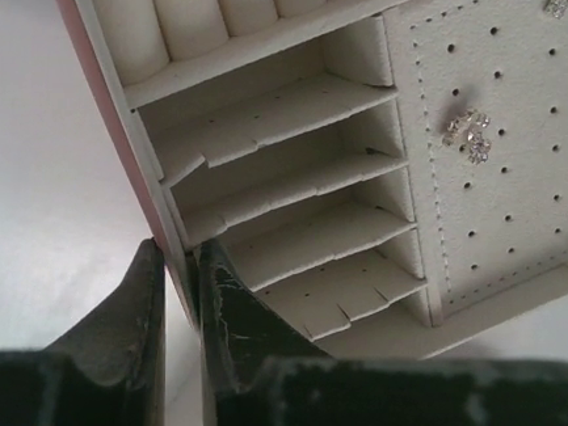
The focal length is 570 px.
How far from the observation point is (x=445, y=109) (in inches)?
7.68

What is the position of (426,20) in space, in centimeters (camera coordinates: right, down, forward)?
(4.3, -5.9, 17.8)

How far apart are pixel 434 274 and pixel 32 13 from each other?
169mm

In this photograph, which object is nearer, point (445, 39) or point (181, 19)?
point (181, 19)

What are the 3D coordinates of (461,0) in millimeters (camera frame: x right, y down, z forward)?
(53, -65, 180)

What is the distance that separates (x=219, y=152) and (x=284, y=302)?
6.6 cm

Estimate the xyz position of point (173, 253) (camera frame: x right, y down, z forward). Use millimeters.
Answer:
(-25, 9, 127)

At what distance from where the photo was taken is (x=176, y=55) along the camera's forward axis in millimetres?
152

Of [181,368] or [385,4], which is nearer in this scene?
[181,368]

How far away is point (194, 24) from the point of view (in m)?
0.150

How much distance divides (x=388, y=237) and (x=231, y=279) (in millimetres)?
104

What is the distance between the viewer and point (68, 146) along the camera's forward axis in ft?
0.628

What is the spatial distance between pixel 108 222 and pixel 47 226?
0.89 inches

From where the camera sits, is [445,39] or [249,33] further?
[445,39]

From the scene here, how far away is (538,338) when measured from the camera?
33.6cm

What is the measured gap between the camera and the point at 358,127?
0.654ft

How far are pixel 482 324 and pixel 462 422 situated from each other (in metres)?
0.207

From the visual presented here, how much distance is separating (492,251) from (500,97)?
5.9 centimetres

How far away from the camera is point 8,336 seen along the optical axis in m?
0.215

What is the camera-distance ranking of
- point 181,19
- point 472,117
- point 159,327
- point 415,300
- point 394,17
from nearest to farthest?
point 159,327
point 181,19
point 394,17
point 472,117
point 415,300

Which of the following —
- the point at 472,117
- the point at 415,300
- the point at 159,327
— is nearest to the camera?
the point at 159,327

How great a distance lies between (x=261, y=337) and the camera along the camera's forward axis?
8.4cm

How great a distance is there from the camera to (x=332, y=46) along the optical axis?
0.191 meters
